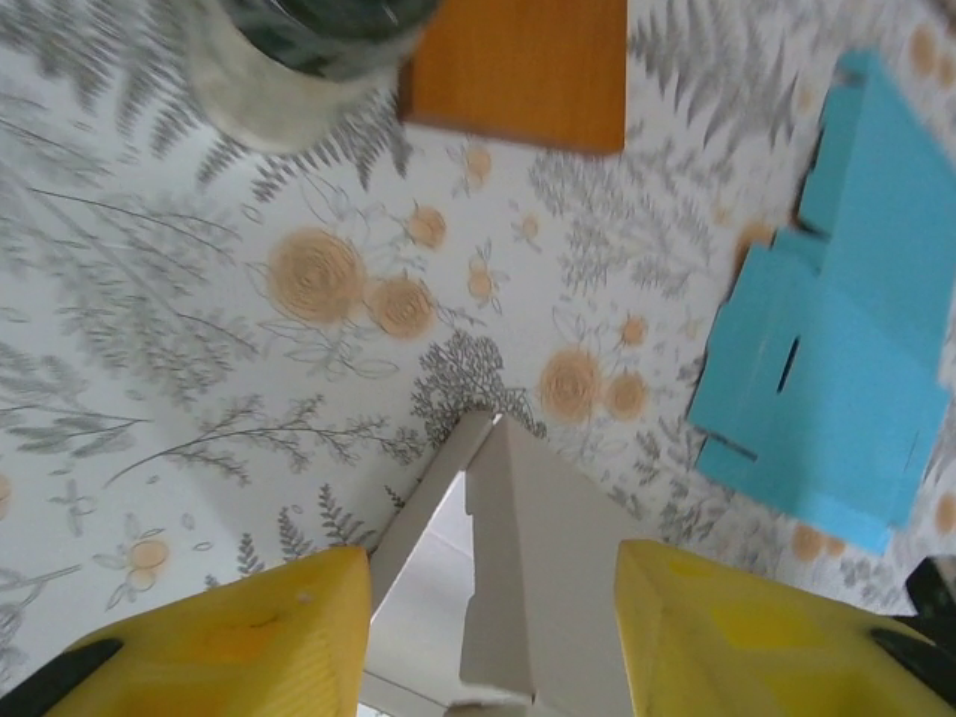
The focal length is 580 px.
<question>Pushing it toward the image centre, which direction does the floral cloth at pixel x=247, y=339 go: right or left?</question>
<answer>right</answer>
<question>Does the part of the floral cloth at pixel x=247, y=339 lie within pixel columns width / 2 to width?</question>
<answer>no</answer>
